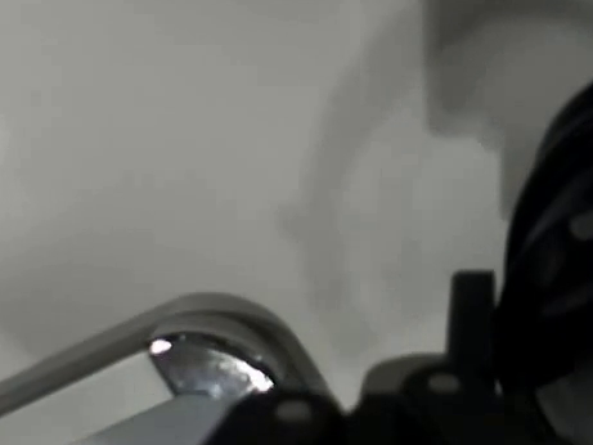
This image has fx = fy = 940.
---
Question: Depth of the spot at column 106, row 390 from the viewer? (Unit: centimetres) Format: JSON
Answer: {"answer_cm": 21.5}

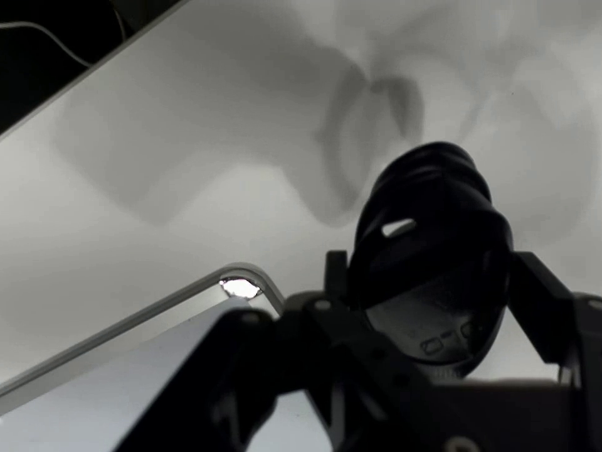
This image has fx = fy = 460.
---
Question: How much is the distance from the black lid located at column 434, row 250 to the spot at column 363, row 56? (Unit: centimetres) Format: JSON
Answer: {"answer_cm": 14.6}

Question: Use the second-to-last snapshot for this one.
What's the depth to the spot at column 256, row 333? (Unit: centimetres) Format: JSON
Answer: {"answer_cm": 20.7}

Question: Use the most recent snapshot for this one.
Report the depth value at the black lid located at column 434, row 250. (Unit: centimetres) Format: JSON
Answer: {"answer_cm": 14.4}

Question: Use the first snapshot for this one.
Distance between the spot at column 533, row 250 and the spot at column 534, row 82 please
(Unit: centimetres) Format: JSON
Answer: {"answer_cm": 4.8}

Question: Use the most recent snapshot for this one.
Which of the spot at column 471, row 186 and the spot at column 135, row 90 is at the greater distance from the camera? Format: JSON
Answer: {"answer": "spot at column 135, row 90"}

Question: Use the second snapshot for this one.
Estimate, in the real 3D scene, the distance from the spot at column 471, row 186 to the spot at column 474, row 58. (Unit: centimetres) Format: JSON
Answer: {"answer_cm": 12.7}

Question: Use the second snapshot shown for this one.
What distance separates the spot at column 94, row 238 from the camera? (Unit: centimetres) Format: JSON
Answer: {"answer_cm": 29.5}

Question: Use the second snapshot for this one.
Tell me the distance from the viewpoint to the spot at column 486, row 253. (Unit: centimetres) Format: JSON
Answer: {"answer_cm": 14.2}

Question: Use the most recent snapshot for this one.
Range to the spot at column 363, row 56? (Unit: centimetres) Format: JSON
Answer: {"answer_cm": 24.9}

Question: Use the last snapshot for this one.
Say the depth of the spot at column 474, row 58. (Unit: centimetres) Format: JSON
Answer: {"answer_cm": 24.7}

